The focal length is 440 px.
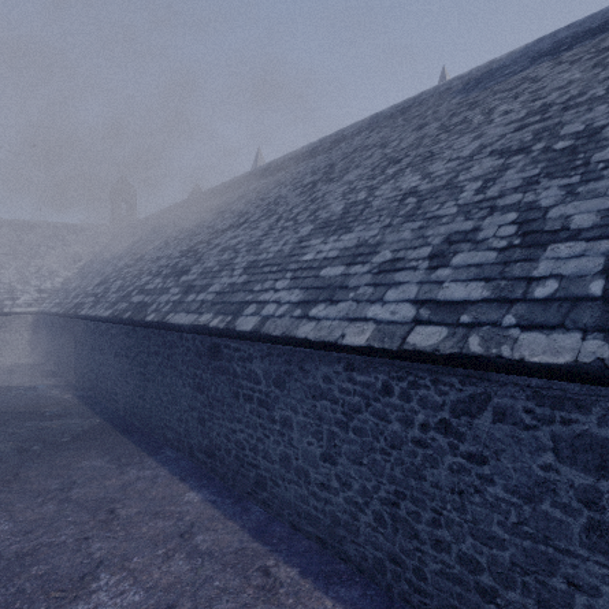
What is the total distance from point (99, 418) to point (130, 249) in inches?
476

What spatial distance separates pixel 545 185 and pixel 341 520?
16.1 feet

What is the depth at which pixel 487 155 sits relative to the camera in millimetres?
6454

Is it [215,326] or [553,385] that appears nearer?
[553,385]

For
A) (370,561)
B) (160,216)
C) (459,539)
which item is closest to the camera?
(459,539)

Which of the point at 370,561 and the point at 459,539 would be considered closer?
the point at 459,539

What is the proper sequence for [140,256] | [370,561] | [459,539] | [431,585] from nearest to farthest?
[459,539] < [431,585] < [370,561] < [140,256]

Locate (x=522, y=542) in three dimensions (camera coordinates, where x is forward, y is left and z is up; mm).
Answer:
(3716, -1901, -2062)

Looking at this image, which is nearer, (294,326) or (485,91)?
(294,326)

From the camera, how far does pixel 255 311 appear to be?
7.59 meters

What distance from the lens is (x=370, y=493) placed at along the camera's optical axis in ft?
17.3

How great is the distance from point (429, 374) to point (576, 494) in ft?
5.34

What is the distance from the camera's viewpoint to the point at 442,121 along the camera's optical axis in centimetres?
914

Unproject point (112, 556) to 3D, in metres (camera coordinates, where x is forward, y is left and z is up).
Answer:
(6.48, 2.54, -3.38)

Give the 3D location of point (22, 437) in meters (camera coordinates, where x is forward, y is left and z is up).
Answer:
(12.41, 7.13, -3.36)

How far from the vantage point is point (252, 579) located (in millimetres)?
5648

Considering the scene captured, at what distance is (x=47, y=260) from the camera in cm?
3074

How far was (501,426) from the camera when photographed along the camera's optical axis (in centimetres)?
381

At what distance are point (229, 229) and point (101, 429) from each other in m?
6.52

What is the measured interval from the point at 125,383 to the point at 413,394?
11.0m

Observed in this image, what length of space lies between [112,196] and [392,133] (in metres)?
30.6

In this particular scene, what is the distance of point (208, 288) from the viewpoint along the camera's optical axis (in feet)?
33.6

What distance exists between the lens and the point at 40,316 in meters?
27.3
